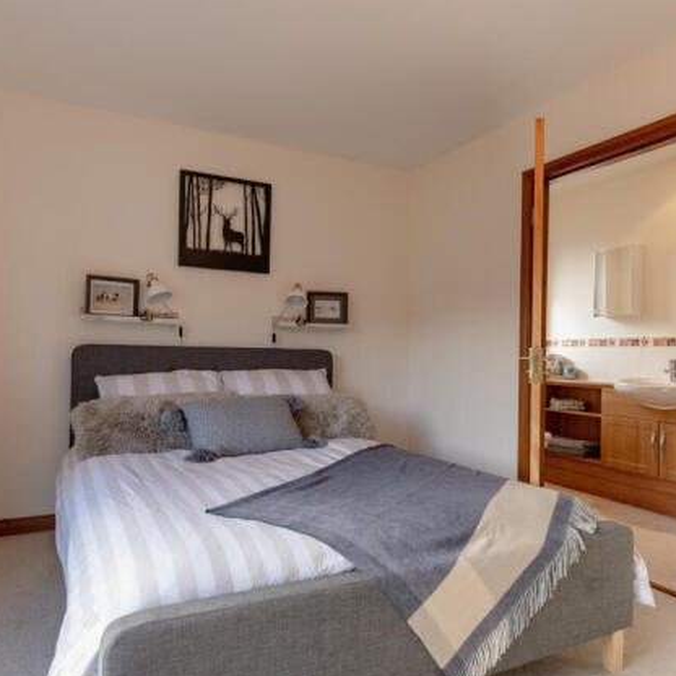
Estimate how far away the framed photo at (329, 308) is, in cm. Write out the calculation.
Edges: (305, 308), (349, 308)
Real size ~ 30.4 cm
Size in the image = 349 - 305 = 44 px
Focal length ~ 500 px
Depth = focal length * real size / size in the image = 500 * 30.4 / 44 = 345.5 cm
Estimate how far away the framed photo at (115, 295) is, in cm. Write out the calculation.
Edges: (84, 296), (140, 296)
Real size ~ 32.3 cm
Size in the image = 140 - 84 = 56 px
Depth = focal length * real size / size in the image = 500 * 32.3 / 56 = 288.4 cm
